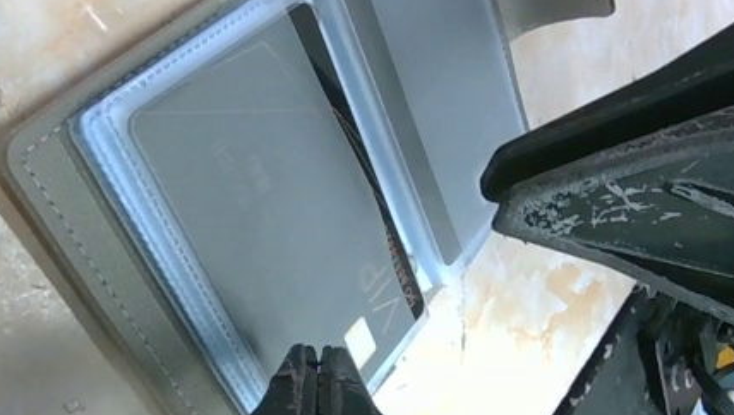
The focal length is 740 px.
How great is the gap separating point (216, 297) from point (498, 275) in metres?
0.130

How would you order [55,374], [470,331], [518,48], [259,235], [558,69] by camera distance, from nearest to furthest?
[55,374], [259,235], [470,331], [518,48], [558,69]

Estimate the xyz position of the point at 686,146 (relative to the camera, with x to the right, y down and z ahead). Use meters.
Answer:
(0.061, -0.011, 0.148)

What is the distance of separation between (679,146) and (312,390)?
0.285 feet

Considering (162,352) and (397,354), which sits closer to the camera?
(162,352)

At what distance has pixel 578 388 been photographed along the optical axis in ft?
0.999

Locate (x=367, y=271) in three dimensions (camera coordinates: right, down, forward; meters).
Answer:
(0.000, 0.016, 0.181)

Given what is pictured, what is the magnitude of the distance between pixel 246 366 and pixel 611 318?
0.220 metres

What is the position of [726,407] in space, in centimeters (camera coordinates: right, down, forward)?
(17.1, 9.5, 35.5)

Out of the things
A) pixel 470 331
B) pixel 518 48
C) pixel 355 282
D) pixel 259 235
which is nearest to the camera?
pixel 259 235

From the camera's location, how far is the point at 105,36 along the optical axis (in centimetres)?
13.8

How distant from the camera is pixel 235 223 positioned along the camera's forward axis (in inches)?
5.89

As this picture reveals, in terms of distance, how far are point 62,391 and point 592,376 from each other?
0.785 feet

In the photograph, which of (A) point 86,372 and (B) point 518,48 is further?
(B) point 518,48

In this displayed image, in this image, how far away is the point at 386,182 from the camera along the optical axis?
0.186 meters

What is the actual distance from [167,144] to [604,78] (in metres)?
0.228

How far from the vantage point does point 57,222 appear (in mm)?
127

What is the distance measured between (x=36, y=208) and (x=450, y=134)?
0.117 meters

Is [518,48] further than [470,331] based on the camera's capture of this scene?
Yes

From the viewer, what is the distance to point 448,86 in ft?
0.677

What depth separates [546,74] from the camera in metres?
0.276

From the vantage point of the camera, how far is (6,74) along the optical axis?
123 mm

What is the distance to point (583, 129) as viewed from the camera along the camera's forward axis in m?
0.168
